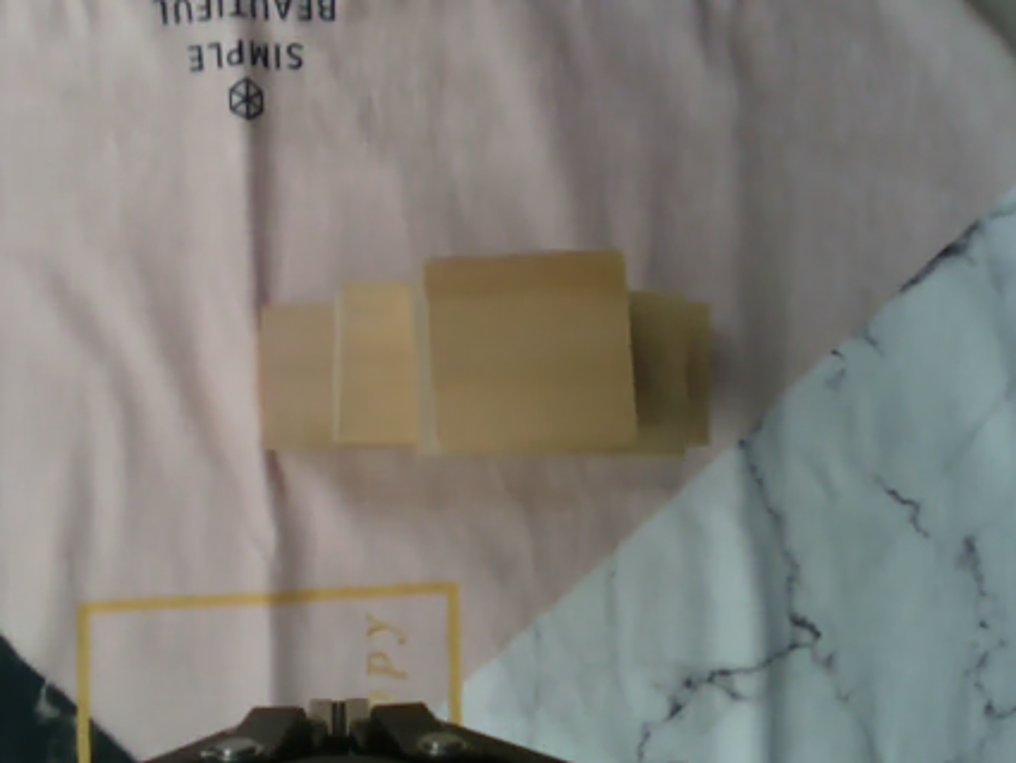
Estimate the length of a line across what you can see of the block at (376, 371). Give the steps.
Actual size ≈ 5.9 cm
Opposite edges: (376, 283), (376, 446)
Size in the image = 446 - 283 = 163 px
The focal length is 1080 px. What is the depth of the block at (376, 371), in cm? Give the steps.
Distance = focal length × actual size / size in the image = 1080 × 5.9 / 163 = 39.1 cm
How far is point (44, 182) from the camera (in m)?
0.49
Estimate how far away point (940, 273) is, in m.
0.50
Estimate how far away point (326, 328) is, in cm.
43.4
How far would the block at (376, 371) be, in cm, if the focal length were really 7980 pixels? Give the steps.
Distance = focal length × actual size / size in the image = 7980 × 5.9 / 163 = 288.8 cm
